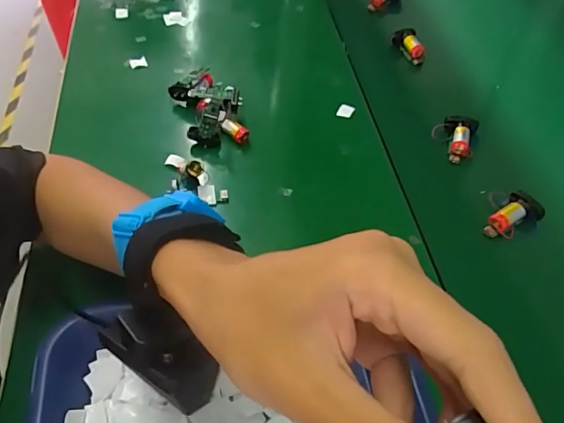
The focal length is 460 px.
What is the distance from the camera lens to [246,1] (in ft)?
2.065

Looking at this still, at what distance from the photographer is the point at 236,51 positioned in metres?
0.569

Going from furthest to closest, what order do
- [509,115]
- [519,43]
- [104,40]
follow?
[509,115]
[519,43]
[104,40]

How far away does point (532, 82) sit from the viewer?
33.33 inches

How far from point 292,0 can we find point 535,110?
544 mm

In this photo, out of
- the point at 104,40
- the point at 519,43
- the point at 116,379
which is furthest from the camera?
the point at 519,43

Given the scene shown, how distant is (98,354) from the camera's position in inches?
13.01

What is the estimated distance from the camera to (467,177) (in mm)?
1024

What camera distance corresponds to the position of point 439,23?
829mm

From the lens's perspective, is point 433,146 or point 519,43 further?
point 433,146

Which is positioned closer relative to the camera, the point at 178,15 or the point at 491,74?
the point at 178,15

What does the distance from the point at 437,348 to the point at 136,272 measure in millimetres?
148

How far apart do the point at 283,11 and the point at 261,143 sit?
236 mm

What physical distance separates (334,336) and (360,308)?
0.016m

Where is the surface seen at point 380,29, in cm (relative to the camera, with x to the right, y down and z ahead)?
(17.0, -31.4, 79.1)

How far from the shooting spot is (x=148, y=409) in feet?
1.022

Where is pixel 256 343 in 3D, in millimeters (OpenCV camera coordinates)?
(-9, 45, 155)

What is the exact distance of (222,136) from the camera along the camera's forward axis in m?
0.476

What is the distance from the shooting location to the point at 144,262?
222 millimetres

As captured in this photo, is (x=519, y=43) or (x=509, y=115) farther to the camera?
(x=509, y=115)

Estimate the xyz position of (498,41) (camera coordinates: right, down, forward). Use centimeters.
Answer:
(38.5, -30.3, 81.4)

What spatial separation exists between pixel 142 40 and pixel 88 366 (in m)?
0.422

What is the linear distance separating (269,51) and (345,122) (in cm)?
15.8
